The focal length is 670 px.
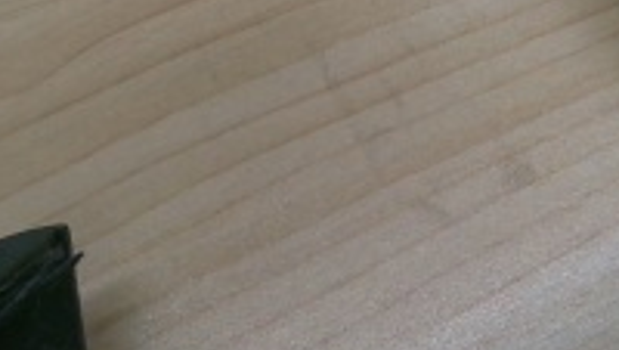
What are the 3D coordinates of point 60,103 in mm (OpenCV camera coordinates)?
(-46, -13, 127)

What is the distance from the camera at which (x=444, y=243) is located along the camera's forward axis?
0.116 metres

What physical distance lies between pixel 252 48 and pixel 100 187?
0.039 m

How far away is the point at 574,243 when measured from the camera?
0.380 feet

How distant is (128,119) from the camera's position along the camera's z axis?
125 millimetres

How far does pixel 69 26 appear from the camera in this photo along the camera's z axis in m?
0.136

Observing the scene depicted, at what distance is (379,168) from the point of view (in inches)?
4.77

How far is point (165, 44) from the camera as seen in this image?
0.132 m

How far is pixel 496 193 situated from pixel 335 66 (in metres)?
0.038

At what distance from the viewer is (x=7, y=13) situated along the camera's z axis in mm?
138

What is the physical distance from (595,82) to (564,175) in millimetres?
22

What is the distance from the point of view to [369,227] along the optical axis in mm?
117

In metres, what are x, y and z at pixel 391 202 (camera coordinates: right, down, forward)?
(0.015, 0.005, 0.119)

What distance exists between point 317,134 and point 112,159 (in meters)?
0.037

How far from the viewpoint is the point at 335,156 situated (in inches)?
4.80

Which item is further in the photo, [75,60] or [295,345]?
[75,60]

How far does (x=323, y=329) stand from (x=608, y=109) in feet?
0.225

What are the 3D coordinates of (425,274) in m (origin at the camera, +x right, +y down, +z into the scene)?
(0.020, 0.017, 0.114)

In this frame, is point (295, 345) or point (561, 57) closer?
point (295, 345)

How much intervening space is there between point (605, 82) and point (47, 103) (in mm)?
106
